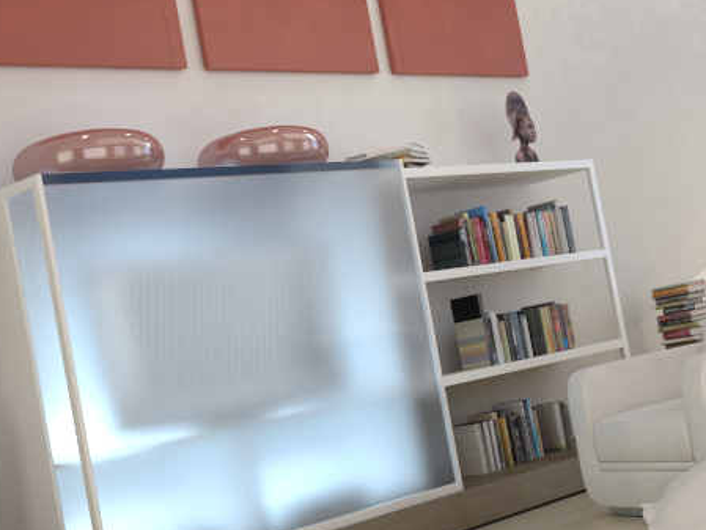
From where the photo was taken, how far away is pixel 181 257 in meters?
5.01

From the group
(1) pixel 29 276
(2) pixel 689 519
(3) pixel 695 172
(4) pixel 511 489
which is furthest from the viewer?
(3) pixel 695 172

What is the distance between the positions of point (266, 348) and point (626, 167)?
3497 mm

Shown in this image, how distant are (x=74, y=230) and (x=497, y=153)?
10.0 ft

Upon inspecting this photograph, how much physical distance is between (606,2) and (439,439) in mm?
3529

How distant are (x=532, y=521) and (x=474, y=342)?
1.11m

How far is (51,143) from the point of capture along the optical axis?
5.00m

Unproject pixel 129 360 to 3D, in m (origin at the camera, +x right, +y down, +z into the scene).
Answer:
(-0.74, 0.32, 4.80)

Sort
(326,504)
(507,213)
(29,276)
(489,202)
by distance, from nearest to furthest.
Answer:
1. (29,276)
2. (326,504)
3. (507,213)
4. (489,202)

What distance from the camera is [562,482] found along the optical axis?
6084 mm

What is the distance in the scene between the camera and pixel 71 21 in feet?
18.5

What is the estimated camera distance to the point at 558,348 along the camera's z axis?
6.70m

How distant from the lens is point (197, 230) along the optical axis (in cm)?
507

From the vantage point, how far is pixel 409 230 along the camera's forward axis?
577 centimetres

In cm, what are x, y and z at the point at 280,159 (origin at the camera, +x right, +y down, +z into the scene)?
(-28, -41, 554)

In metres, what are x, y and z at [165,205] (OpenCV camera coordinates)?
(-0.65, -0.21, 5.00)

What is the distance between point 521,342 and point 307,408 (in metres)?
1.61

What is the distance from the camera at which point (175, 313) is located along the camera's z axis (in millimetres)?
4952

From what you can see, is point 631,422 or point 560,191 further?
point 560,191

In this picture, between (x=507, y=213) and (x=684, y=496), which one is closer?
(x=684, y=496)

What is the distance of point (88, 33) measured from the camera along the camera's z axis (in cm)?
569

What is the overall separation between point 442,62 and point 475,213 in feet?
3.03

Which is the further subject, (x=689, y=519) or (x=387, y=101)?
(x=387, y=101)
